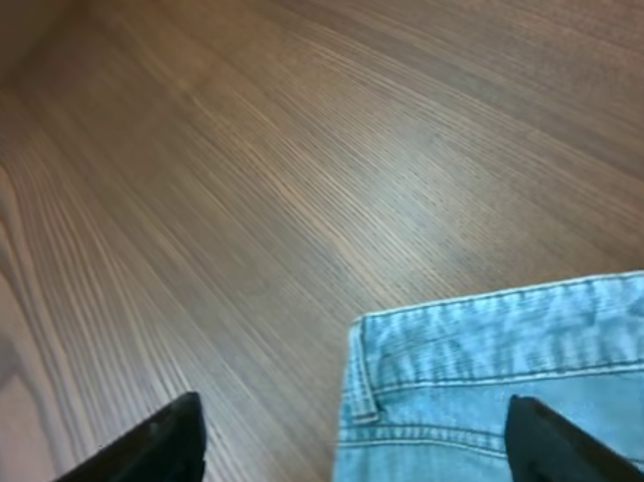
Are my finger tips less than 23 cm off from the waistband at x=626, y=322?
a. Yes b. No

a. Yes

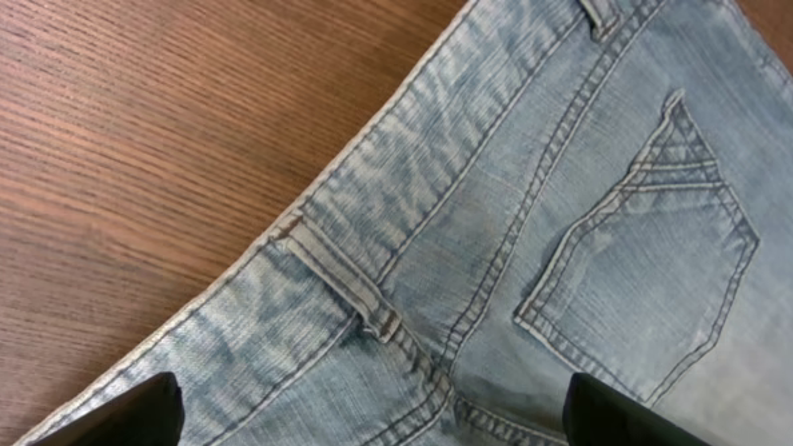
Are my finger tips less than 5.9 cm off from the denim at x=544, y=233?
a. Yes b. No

b. No

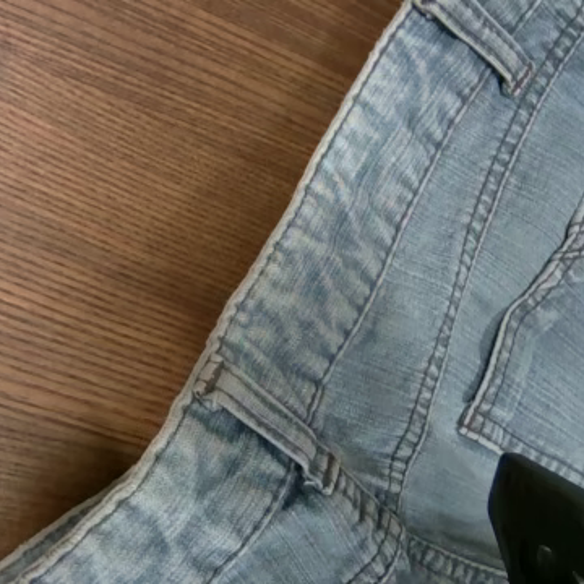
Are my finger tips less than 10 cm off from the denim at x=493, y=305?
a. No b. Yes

a. No

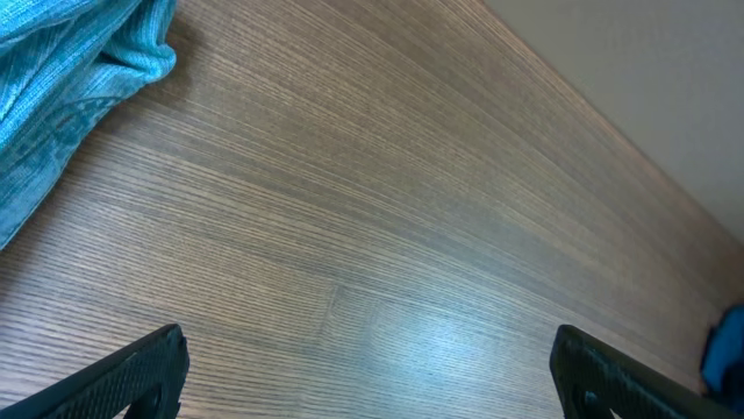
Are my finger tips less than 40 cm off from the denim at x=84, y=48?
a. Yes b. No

a. Yes

